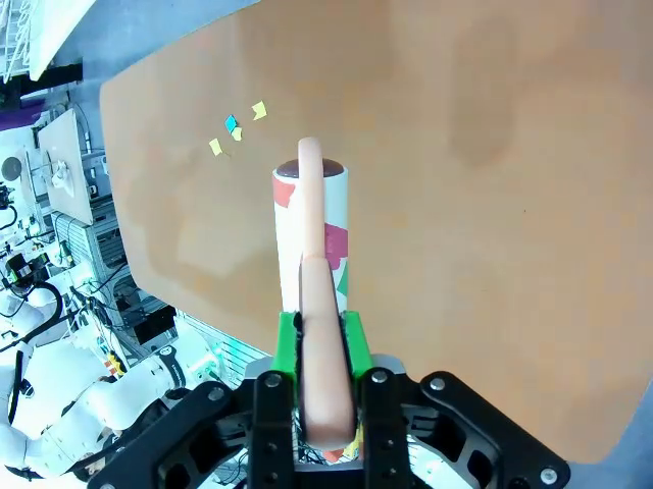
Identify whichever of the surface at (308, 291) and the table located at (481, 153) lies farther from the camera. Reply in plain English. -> Of the surface at (308, 291) and the table located at (481, 153), the more remote from the camera is the table located at (481, 153).
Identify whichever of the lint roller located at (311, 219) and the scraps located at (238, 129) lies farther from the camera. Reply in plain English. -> Of the lint roller located at (311, 219) and the scraps located at (238, 129), the more remote from the camera is the scraps.
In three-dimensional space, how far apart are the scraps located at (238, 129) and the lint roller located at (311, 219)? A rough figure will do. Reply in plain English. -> The estimated distance from the lint roller located at (311, 219) to the scraps located at (238, 129) is 41 cm.
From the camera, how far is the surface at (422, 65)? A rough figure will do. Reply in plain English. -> The surface at (422, 65) sits 34 cm from the camera.
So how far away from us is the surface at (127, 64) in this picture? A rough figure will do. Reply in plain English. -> From the lens, the surface at (127, 64) is about 219 cm away.
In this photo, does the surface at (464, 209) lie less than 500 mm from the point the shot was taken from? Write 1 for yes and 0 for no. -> 1
